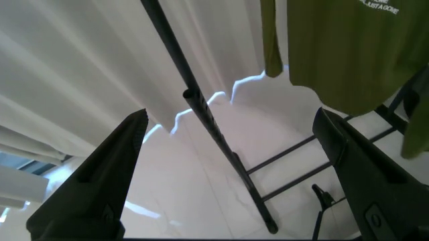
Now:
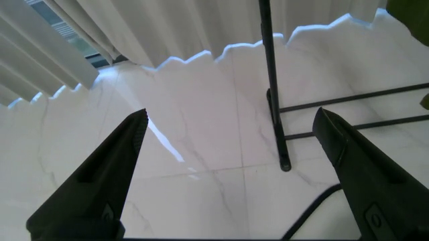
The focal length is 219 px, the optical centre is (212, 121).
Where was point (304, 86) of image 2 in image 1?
[261, 140]
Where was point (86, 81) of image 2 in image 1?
[35, 195]
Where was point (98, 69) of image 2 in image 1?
[45, 175]
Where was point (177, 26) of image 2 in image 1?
[123, 115]
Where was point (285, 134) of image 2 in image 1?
[261, 195]
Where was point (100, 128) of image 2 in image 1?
out of view
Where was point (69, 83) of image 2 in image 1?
[14, 204]
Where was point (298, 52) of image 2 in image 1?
[244, 106]
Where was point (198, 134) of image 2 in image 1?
[180, 221]
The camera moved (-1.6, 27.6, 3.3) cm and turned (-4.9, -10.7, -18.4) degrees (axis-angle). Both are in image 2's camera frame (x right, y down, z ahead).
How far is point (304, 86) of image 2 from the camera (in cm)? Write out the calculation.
In image 1: (261, 140)
Lens distortion: small
Without the rotation = (261, 140) rotated by (4.9, 10.7, 18.4) degrees = (299, 144)
Shift in y = 144 - 86 = 58 px
Pixels from centre = 144 - 121 = 23 px
Depth = (focal length * move down - pixels from centre * move ahead) / shift = (219 * 27.6 - 23 * 3.3) / 58 = (6044.4 - 75.9) / 58 = 5968.5 / 58 = 102.9 cm
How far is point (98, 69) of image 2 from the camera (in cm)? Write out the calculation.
In image 1: (45, 175)
Lens distortion: small
Without the rotation = (45, 175) rotated by (4.9, 10.7, 18.4) degrees = (98, 108)
Shift in y = 108 - 69 = 39 px
Pixels from centre = 108 - 121 = -13 px
Depth = (focal length * move down - pixels from centre * move ahead) / shift = (219 * 27.6 - (-13) * 3.3) / 39 = (6044.4 - (-42.9)) / 39 = 6087.3 / 39 = 156.1 cm
